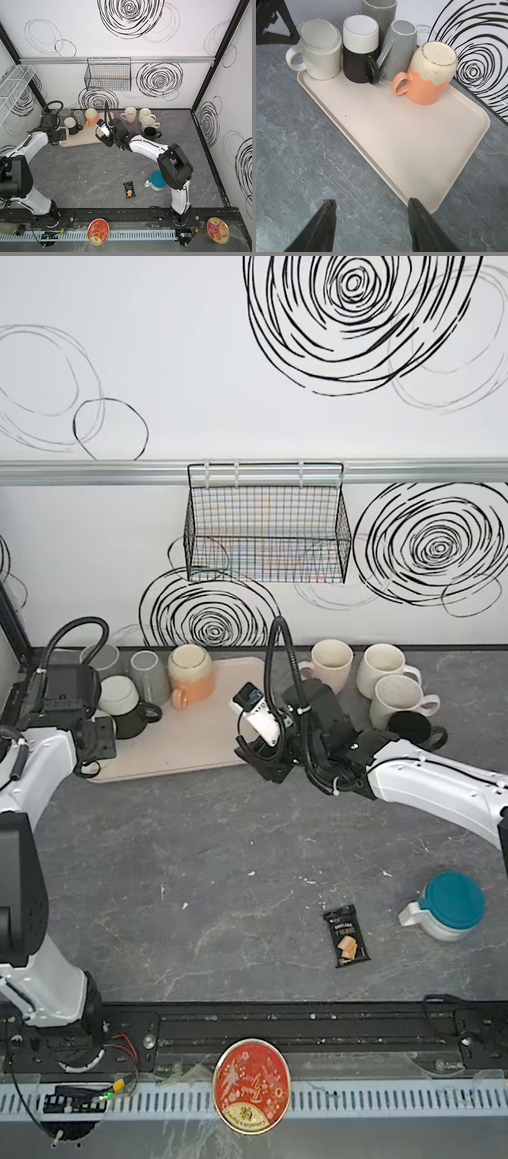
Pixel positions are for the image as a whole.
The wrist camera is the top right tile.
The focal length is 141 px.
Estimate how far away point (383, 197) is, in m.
0.234
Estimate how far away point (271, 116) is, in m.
0.285
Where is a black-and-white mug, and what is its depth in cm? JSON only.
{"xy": [360, 50], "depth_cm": 27.8}
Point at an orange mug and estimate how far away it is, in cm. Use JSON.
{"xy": [428, 74], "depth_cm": 26.1}
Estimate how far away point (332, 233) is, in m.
0.085
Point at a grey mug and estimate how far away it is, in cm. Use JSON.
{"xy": [402, 44], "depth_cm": 28.0}
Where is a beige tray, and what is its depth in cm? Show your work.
Position in the image: (415, 142)
Endpoints: (335, 77), (462, 169)
Size in pixels = sqrt((462 - 335)**2 + (169 - 77)**2) = 157 px
Actual size ~ 32.5 cm
Depth = focal length * actual size / size in pixels = 141 * 32.5 / 157 = 29.2 cm
